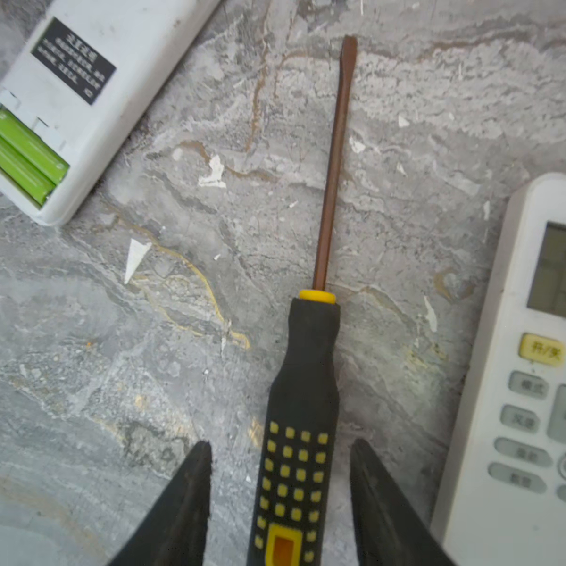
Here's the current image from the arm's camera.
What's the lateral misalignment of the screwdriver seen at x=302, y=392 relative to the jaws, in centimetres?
0.9 centimeters right
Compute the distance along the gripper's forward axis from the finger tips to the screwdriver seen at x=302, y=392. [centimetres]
1.8 centimeters
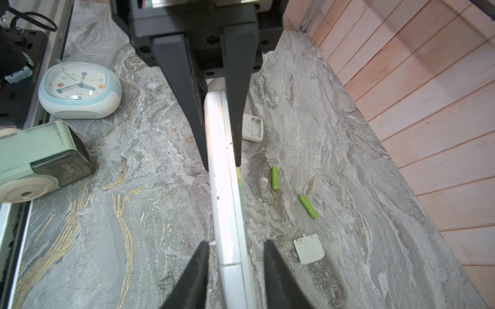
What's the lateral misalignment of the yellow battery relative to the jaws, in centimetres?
0.3 centimeters right
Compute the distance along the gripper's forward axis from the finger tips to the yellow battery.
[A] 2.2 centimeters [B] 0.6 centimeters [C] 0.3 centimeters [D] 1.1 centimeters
[A] 2.2 centimeters
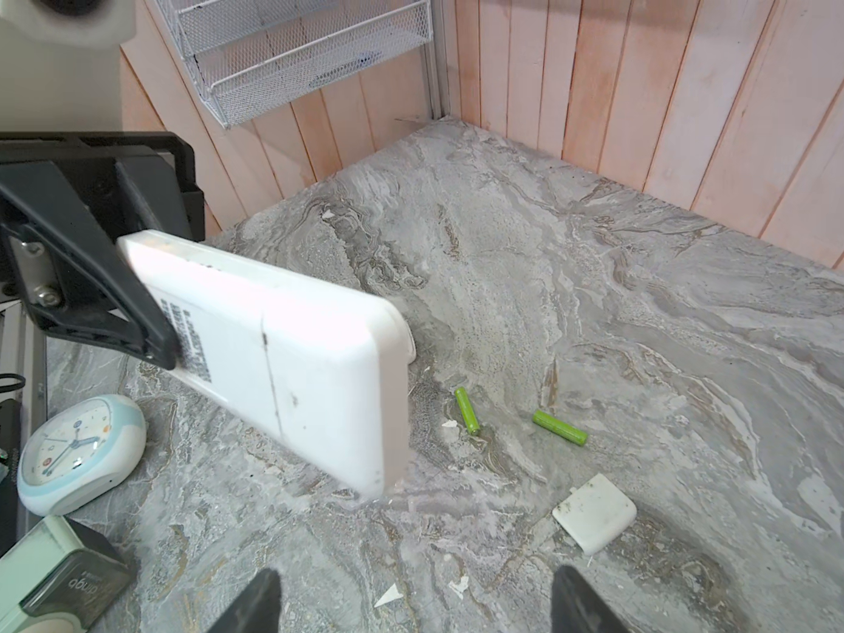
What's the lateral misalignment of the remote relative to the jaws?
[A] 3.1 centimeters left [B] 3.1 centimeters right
[A] 3.1 centimeters left
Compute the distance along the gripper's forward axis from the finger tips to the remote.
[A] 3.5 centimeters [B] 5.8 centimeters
[A] 3.5 centimeters
